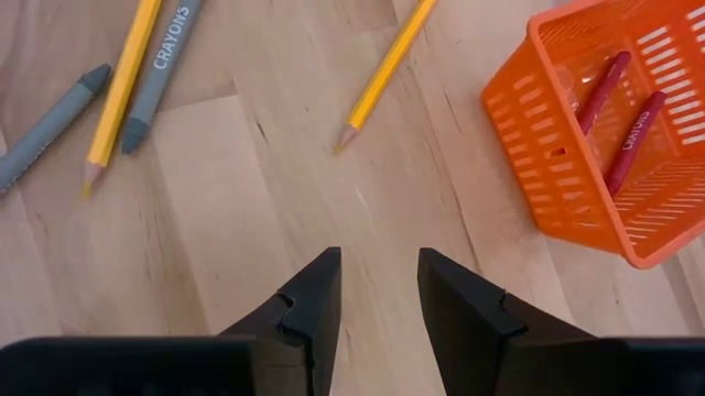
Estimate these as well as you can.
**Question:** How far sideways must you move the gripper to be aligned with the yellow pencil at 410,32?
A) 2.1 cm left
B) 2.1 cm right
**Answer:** B

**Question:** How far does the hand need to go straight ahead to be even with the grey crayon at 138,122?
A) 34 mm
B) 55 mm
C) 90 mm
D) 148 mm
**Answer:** B

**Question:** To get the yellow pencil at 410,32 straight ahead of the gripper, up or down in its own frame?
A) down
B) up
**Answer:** B

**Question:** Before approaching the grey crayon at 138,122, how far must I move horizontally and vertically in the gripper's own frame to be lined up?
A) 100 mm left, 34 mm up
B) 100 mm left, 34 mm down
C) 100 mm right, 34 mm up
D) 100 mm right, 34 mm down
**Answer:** A

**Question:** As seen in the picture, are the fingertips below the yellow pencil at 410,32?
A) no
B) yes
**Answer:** B

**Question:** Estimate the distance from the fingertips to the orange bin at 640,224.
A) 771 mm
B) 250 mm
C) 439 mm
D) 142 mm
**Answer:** D

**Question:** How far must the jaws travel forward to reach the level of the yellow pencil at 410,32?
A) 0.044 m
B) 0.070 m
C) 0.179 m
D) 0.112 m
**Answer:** D

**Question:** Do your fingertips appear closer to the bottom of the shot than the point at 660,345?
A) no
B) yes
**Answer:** A

